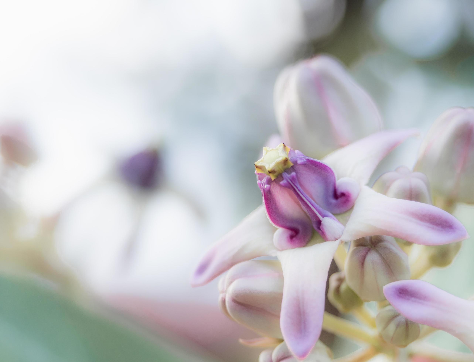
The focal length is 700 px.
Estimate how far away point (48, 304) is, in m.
0.11
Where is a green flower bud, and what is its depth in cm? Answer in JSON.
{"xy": [375, 266], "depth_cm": 9.6}
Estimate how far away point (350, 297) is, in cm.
10.7
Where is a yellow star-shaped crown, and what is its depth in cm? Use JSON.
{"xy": [274, 161], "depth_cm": 9.6}
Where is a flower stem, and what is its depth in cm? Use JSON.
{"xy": [348, 329], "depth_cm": 10.6}
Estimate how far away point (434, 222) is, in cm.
8.7
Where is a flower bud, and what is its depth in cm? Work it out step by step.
Location: (322, 107)
Endpoints: (276, 83), (370, 133)
Apparent size = √((370 − 276)² + (133 − 83)²) = 106 px
True size ≈ 1.8 cm
Distance = focal length × true size ÷ apparent size = 700 × 1.8 ÷ 106 = 11.9 cm
